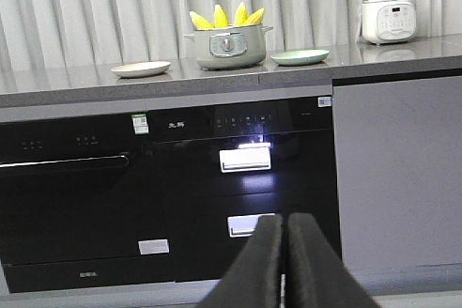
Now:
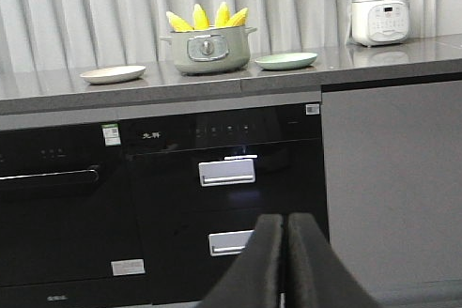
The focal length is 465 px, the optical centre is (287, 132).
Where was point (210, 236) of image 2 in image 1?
[229, 218]
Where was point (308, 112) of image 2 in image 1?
[320, 104]
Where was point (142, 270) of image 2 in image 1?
[166, 250]
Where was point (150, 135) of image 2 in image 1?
[175, 125]
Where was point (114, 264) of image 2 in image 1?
[141, 243]
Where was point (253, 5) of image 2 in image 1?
[268, 5]
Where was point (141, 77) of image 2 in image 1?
[166, 72]
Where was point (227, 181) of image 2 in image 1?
[245, 168]
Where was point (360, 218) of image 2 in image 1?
[368, 204]
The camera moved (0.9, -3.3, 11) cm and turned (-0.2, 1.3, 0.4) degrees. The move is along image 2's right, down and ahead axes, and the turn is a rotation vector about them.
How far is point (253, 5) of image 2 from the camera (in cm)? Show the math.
Same point in image 1: (268, 5)
Lens distortion: small
Without the rotation = (268, 5) rotated by (0.2, -1.3, -0.4) degrees = (257, 3)
Disparity in x = 257 - 253 = 4 px, too small to triangulate
Estimated depth ~ 185.5 cm
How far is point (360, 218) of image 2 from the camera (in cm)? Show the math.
Same point in image 1: (368, 204)
Lens distortion: small
Without the rotation = (368, 204) rotated by (0.2, -1.3, -0.4) degrees = (358, 202)
Disparity in y = 202 - 218 = -16 px
Pixels from centre = 202 - 132 = 70 px
Depth = (focal length * move down - pixels from centre * move ahead) / disparity = (465 * (-3.3) - 70 * 11) / (-16) = (-1534.5 - 770) / (-16) = -2304.5 / (-16) = 144.0 cm
